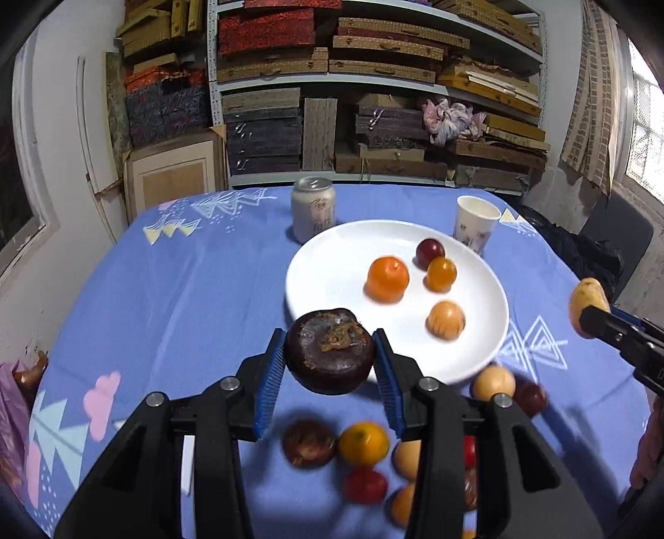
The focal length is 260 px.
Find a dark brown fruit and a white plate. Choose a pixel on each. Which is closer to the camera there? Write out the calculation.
Dark brown fruit: at (328, 350), depth ≈ 10.3 cm
White plate: at (326, 275), depth ≈ 30.7 cm
Compare the depths: 10.3 < 30.7
Answer: dark brown fruit
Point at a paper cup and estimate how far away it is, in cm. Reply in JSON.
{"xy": [478, 216], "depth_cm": 29.8}
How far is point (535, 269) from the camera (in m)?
0.333
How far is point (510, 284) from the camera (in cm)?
31.0
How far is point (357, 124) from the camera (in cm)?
109.4
